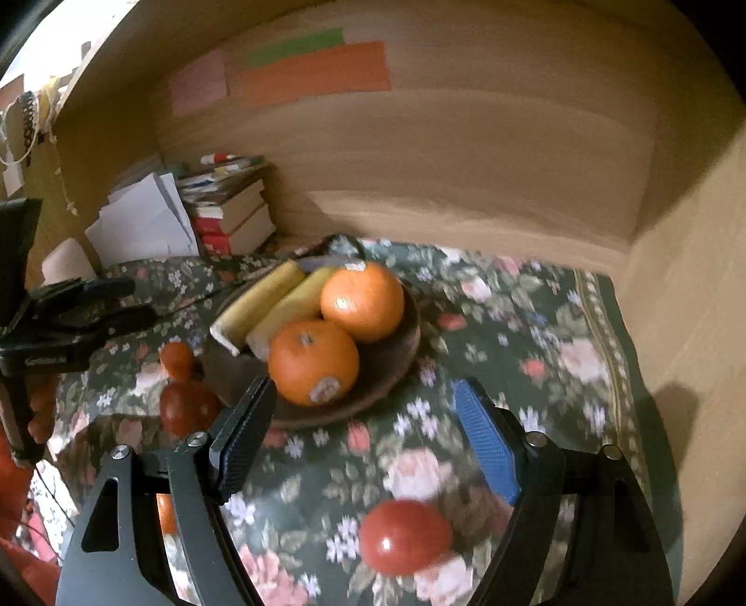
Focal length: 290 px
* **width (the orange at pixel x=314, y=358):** 0.061 m.
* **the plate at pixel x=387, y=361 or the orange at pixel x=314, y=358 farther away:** The plate.
